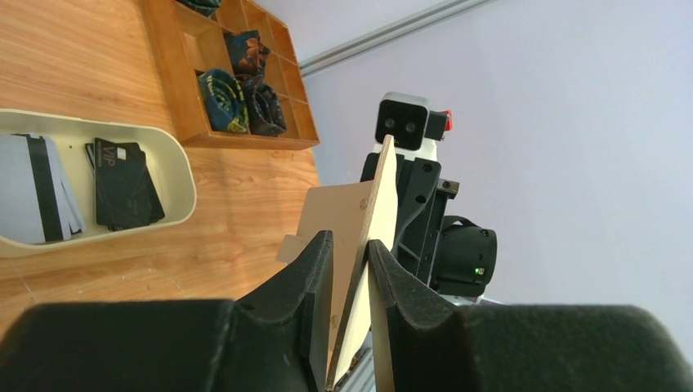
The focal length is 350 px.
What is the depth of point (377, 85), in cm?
86.6
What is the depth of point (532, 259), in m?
0.751
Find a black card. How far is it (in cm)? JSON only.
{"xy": [123, 204], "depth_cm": 34.1}
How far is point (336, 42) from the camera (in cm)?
85.7
